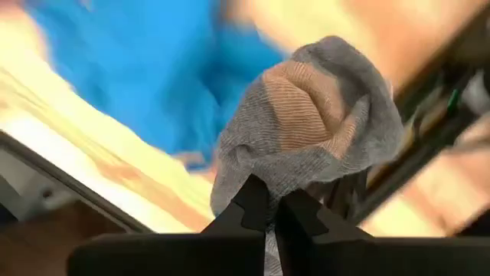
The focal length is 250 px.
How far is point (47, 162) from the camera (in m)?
0.281
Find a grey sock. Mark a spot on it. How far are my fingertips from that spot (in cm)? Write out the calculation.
Where the fingertips would meet: pixel (270, 182), depth ≈ 10.9 cm
Grey sock: pixel (310, 123), depth ≈ 9.7 cm
Forward = object depth − fingertip depth = 9.7 − 10.9 = -1.2 cm
Right of the fingertips ≈ 1.5 cm
Down from the fingertips ≈ -2.5 cm
Straight-line distance = √(forward² + right² + down²) = √((-1.2)² + 1.5² + (-2.5)²) = 3.2 cm
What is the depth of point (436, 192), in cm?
26.8
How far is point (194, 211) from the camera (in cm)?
29.7
